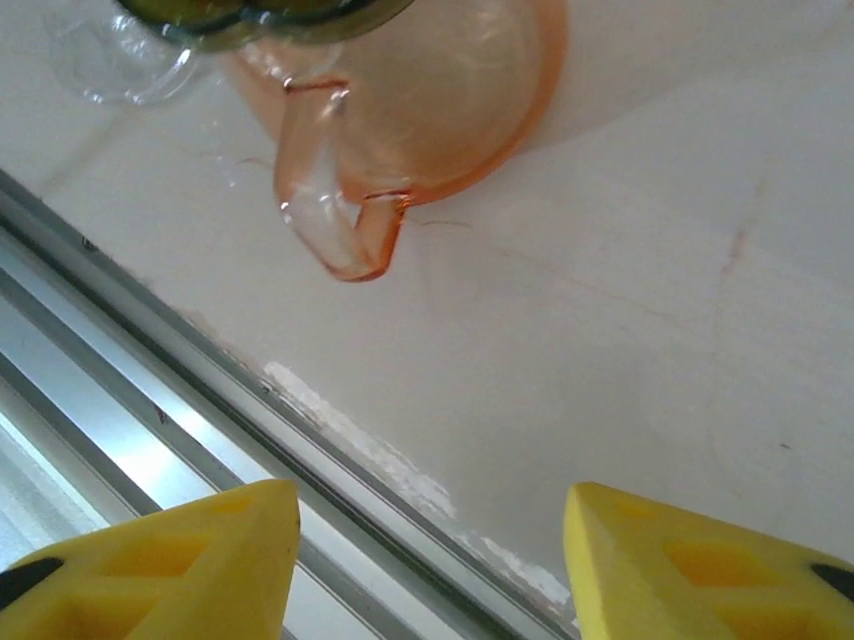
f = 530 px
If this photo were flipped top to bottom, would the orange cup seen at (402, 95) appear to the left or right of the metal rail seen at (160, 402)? right
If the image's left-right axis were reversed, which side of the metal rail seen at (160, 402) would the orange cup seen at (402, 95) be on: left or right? left
